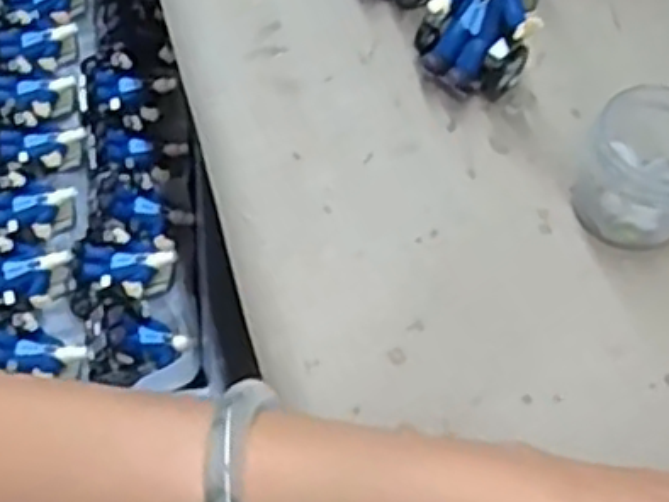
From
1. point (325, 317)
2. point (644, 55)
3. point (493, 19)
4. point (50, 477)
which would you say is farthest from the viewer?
point (644, 55)

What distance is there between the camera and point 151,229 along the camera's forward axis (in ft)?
2.027

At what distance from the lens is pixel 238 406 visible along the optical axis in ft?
0.981

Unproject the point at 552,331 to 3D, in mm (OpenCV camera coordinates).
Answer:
(87, 32, 401)

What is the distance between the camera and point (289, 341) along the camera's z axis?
1.278ft

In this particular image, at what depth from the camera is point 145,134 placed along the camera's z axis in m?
0.665

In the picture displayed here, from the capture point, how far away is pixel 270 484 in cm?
28.9

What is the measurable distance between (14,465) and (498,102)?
0.930 feet

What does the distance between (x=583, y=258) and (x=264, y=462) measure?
19.3cm

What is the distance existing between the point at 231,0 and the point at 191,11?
0.021 m

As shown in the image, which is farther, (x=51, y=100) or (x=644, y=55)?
(x=51, y=100)

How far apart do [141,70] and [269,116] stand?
0.260 meters

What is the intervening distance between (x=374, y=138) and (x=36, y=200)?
26.8 centimetres

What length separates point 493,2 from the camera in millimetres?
442

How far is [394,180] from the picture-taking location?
0.437 meters

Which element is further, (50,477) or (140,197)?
(140,197)

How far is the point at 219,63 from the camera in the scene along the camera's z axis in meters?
0.465

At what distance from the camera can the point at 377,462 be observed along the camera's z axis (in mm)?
288

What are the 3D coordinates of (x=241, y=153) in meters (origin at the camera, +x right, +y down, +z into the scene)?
(-0.041, -0.043, 0.438)

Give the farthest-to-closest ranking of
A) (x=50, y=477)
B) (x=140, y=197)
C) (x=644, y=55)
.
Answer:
(x=140, y=197) > (x=644, y=55) > (x=50, y=477)

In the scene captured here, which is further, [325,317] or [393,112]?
[393,112]

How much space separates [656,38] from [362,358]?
23.7cm

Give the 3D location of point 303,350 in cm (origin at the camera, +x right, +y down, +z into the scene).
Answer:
(-1.2, 3.9, 38.7)
